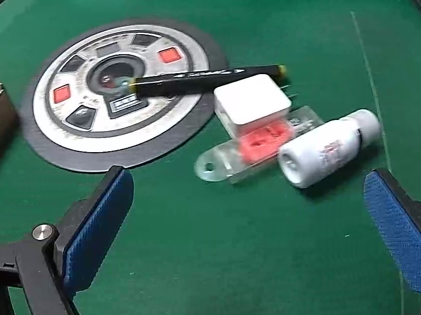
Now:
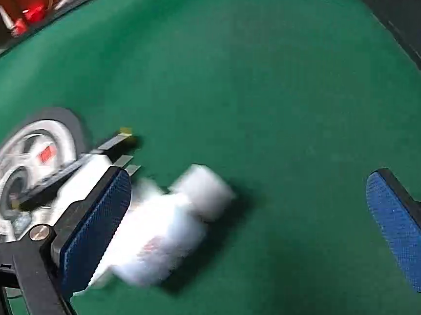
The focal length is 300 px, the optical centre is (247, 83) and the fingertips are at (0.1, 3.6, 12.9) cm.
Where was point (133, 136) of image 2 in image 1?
[285, 74]
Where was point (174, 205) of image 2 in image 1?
[350, 126]
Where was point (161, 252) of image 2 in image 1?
[335, 155]
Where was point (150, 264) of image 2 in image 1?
[326, 161]
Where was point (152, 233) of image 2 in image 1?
[334, 138]
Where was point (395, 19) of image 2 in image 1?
out of view
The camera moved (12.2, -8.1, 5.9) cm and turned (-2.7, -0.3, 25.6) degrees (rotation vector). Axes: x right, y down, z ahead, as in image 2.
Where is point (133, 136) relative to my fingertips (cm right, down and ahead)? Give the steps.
In image 1: (285, 74)
Lens distortion: small
Without the rotation = (285, 74) rotated by (2.7, 0.3, -25.6) degrees = (276, 44)
Disparity in x = 276 − 133 = 143 px
Pixels from centre = 276 − 247 = 29 px
Depth = (focal length × move right − pixels from centre × move ahead) / disparity = (300 × 12.2 − 29 × 5.9) / 143 = (3660 − 171.1) / 143 = 3488.9 / 143 = 24.4 cm
Right of the camera ≈ -9.9 cm
Down from the camera ≈ 4.6 cm
Offset = (right, down, depth) − fingertips = (-9.9, 4.6, 24.4) − (0.1, 3.6, 12.9) = (-10.0, 1.0, 11.5) cm
Is that point where the fingertips would close? no
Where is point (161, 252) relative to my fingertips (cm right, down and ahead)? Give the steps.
In image 1: (335, 155)
Lens distortion: too large to triangulate
Depth by eye ≈ 13.9 cm
Right of the camera ≈ -4.7 cm
Down from the camera ≈ 9.2 cm
Offset = (right, down, depth) − fingertips = (-4.7, 9.2, 13.9) − (0.1, 3.6, 12.9) = (-4.8, 5.6, 1.0) cm
Is that point where the fingertips would close? no
